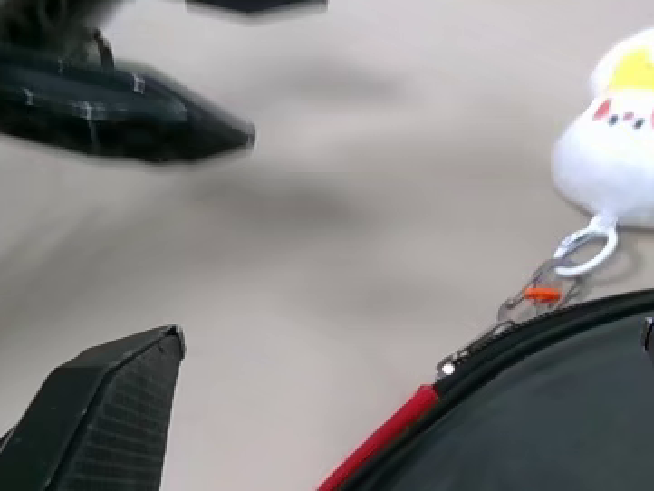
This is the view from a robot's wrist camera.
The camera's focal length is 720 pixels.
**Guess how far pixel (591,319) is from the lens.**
202 mm.

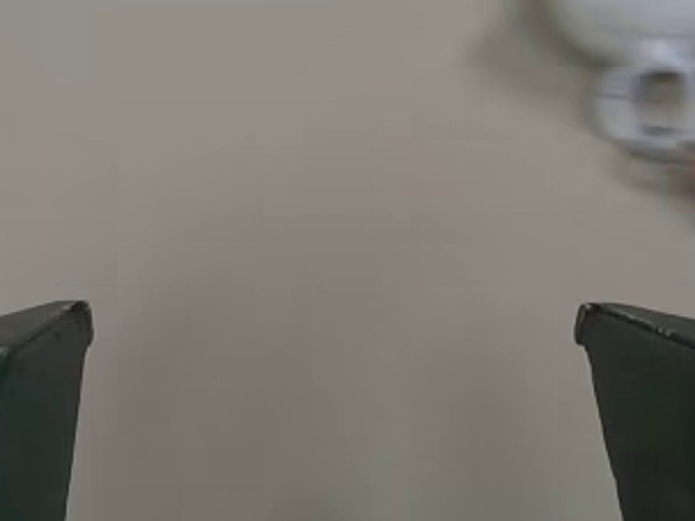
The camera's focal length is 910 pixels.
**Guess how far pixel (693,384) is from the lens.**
82 mm.

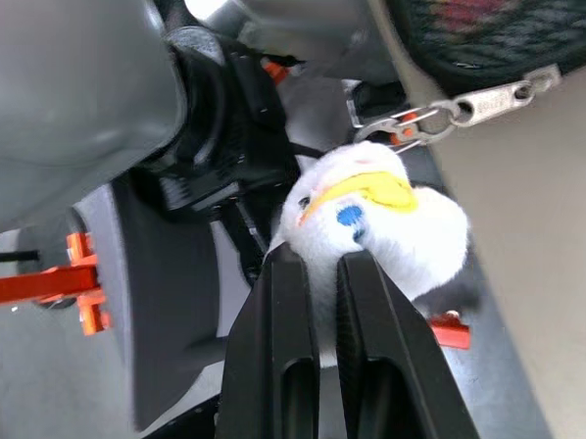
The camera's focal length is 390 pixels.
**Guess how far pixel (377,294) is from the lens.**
73 mm.

